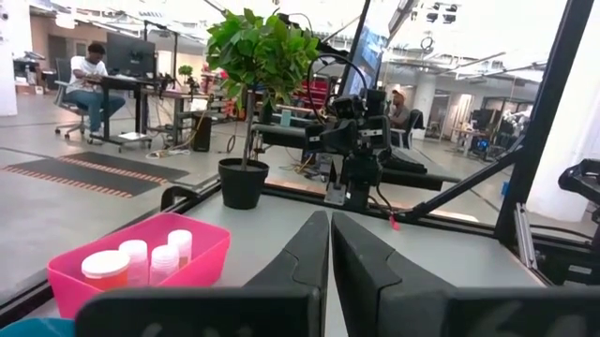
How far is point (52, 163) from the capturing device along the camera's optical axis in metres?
2.47

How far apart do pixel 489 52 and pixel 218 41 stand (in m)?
3.68

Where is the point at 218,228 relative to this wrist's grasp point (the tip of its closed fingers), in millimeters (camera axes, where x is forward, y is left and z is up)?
(271, 115, -53)

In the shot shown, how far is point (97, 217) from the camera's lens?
72.88 inches

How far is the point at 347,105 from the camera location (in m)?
0.55

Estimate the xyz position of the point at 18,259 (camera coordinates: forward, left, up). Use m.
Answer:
(1.429, 1.353, -0.422)

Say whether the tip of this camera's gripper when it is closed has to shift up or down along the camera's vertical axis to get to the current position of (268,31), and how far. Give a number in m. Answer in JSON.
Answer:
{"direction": "up", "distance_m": 0.268}

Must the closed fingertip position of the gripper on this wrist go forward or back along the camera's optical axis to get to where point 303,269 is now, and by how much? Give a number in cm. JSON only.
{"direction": "back", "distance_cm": 4.5}

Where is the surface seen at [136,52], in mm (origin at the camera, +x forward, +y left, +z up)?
(3190, 1764, 1256)

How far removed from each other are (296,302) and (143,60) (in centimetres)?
384.3

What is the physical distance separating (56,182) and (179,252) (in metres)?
2.47

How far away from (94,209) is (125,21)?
2.86 metres

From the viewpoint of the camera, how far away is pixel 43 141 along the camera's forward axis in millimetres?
2877

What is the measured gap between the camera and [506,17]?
124.27 inches

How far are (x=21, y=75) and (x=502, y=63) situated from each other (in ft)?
18.99

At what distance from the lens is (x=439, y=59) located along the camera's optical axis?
11.119 feet

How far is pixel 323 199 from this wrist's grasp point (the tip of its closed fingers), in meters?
0.53

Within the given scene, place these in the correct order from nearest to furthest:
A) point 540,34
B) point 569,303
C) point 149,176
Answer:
1. point 569,303
2. point 149,176
3. point 540,34

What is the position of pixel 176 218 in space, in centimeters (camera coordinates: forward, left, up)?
(39.4, 16.4, -6.2)

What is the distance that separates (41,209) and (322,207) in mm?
2062

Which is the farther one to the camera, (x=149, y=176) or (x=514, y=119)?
(x=514, y=119)

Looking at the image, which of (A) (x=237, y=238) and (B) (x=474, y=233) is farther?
(B) (x=474, y=233)

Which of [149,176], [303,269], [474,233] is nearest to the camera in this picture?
[303,269]

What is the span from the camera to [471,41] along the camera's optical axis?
10.777ft

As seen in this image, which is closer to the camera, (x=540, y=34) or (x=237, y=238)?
(x=237, y=238)

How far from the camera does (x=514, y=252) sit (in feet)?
1.88

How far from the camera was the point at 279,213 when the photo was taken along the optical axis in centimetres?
55.2
